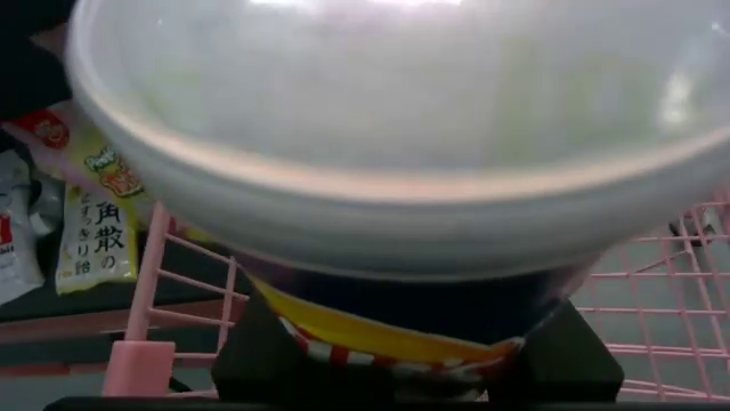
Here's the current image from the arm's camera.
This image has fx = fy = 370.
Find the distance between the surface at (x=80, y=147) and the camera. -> About 327 mm.
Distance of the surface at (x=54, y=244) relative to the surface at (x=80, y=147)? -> About 295 mm.
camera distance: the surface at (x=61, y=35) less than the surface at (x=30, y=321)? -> Yep.
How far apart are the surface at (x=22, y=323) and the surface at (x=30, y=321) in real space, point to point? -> About 20 mm.
